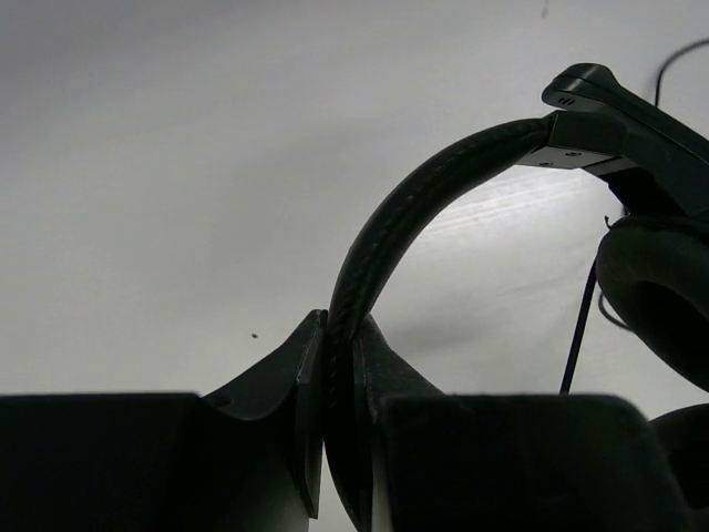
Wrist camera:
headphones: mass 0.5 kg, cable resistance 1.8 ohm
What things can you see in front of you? I can see black headphones, a black cable, a pale surface and my dark gripper fingers.
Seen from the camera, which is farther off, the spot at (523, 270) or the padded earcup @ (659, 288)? spot at (523, 270)
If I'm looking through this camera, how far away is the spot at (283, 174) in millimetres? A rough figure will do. 376
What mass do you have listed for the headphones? 0.5 kg
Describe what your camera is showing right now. My dark gripper fingers are at the curved band of a pair of black headphones, above a pale, shiny surface with a thin dark cable on it.
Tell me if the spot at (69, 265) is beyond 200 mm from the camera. yep
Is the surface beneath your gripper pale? Yes, the surface is a pale greyish white.
